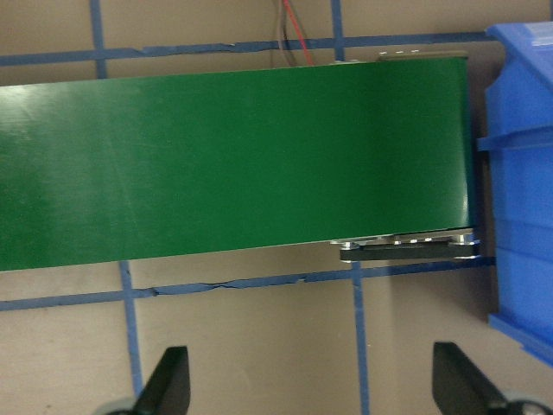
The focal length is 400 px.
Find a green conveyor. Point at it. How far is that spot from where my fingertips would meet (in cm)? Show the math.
Where the fingertips would meet: pixel (307, 352), depth ≈ 16.0 cm
Green conveyor: pixel (160, 166), depth ≈ 33.6 cm
Ahead = object depth - fingertip depth = 33.6 - 16.0 = 17.6 cm
Right of the fingertips ≈ -11.0 cm
Down from the fingertips ≈ -9.2 cm
Total distance = √(ahead² + right² + down²) = √(17.6² + (-11.0)² + (-9.2)²) = 22.7 cm
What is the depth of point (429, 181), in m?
0.35
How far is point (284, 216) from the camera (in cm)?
34.5
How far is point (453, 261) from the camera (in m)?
0.44
